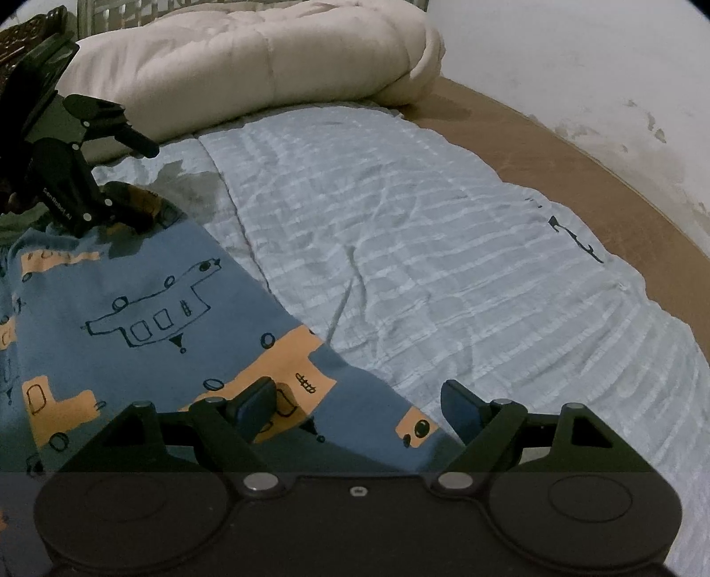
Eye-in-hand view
Measured in 3D, the distance from point column 238, row 56 to point column 208, row 310 is 38.6 centimeters.
The nearer to the camera, of point column 208, row 310 and point column 167, row 352, is point column 167, row 352.
Seen from the camera, of point column 396, row 490 and point column 529, row 357 the further one is point column 529, row 357.
Relative to the camera, point column 238, row 56 sits at a depth of 33.6 centimeters.
Point column 527, row 232 is at a depth of 27.8 centimeters.
